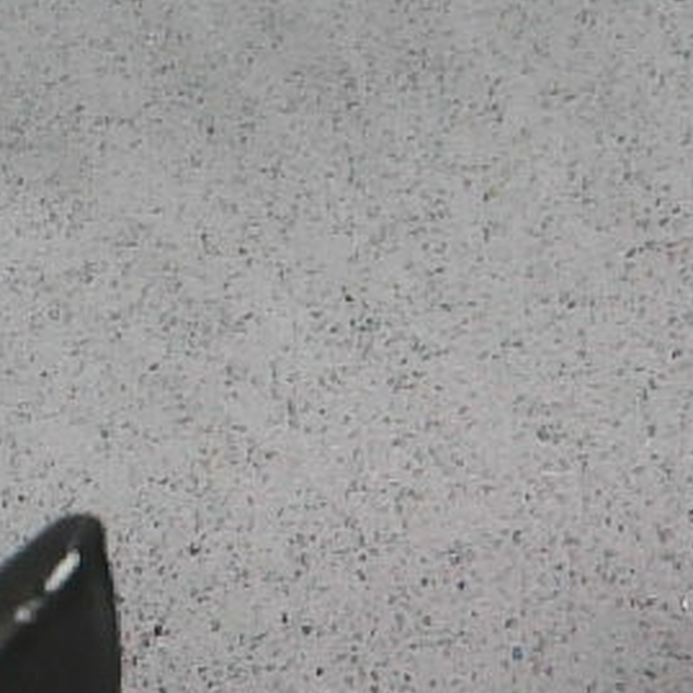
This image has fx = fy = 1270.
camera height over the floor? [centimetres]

roughly 31.4 centimetres

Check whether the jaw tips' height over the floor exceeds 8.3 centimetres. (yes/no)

yes

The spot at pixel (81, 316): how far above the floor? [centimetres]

roughly 0.0 centimetres

